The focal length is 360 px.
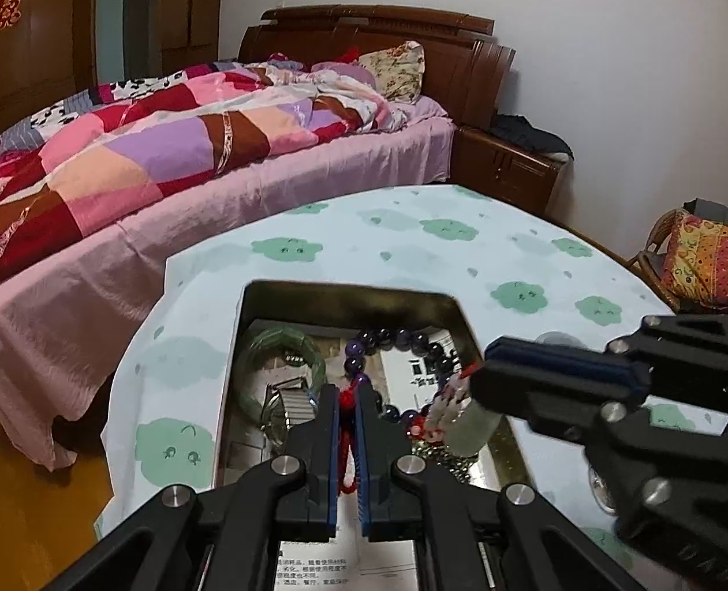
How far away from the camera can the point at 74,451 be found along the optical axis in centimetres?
62.3

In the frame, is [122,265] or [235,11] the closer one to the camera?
[122,265]

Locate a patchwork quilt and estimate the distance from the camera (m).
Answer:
[164, 148], 0.670 m

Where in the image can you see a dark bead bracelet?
[396,338]

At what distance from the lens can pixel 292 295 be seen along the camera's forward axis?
236 mm

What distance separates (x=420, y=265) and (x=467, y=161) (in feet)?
4.70

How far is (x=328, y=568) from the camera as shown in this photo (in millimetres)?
132

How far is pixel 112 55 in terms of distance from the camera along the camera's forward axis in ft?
7.40

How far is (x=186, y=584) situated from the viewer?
0.04 m

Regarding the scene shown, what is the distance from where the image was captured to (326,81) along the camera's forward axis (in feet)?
4.29

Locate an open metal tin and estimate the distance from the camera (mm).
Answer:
(443, 302), 249 mm

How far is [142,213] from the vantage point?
0.63 m

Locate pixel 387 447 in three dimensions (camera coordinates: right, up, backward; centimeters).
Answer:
(0.6, -4.0, -8.7)

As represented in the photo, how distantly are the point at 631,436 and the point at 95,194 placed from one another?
32.10 inches

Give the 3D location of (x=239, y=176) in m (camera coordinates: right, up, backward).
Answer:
(-0.307, 0.300, -0.814)

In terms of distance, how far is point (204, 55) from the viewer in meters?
2.53

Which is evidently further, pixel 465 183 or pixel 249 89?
pixel 465 183

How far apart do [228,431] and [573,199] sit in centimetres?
200.3

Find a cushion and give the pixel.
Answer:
[713, 263]

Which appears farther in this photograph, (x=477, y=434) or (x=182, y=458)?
(x=182, y=458)

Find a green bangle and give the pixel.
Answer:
(257, 343)

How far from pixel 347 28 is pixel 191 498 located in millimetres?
2361

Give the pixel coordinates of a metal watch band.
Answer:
[292,401]
